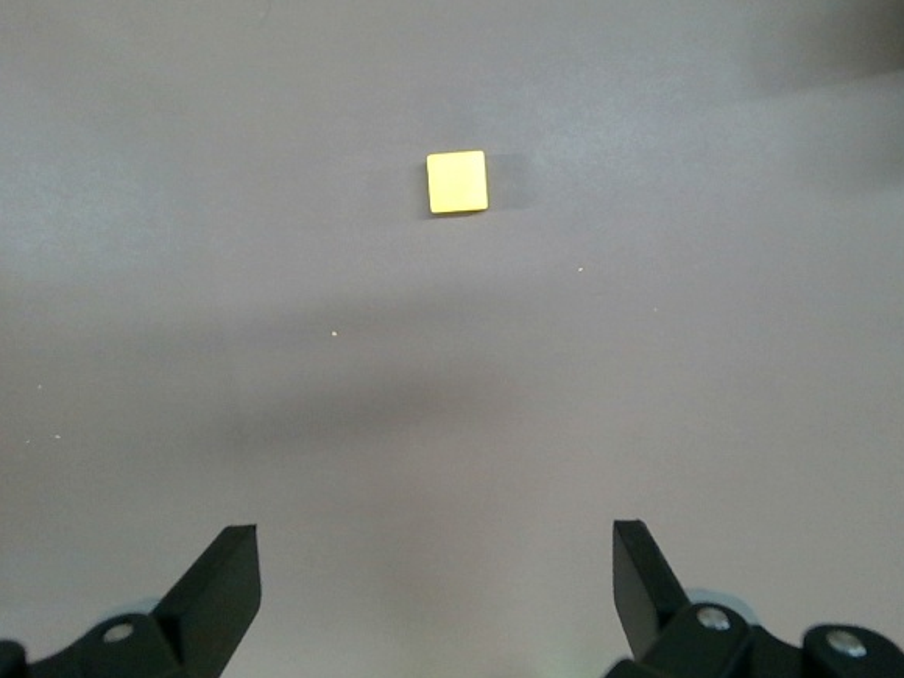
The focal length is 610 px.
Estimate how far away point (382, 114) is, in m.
0.557
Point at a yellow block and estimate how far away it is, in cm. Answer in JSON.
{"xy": [457, 175], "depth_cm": 52.3}
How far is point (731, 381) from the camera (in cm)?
58.8
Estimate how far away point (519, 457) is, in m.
0.610
